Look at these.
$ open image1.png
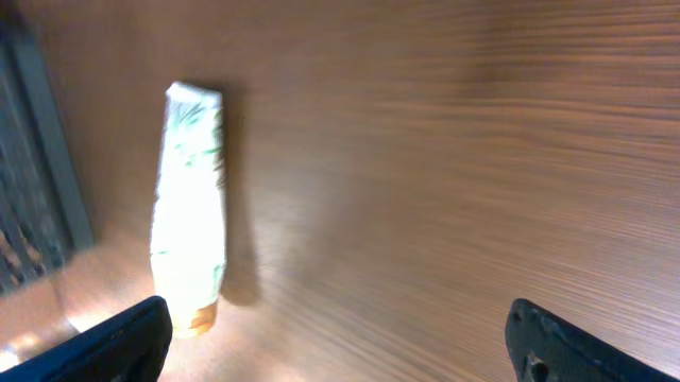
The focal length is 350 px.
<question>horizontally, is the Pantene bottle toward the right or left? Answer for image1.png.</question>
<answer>left</answer>
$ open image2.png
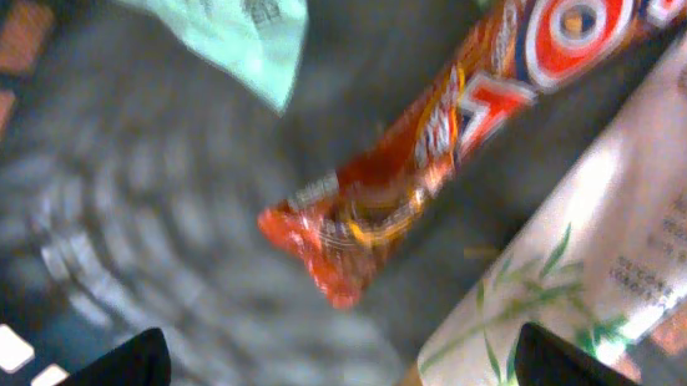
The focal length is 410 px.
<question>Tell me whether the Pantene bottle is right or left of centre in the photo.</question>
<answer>right</answer>
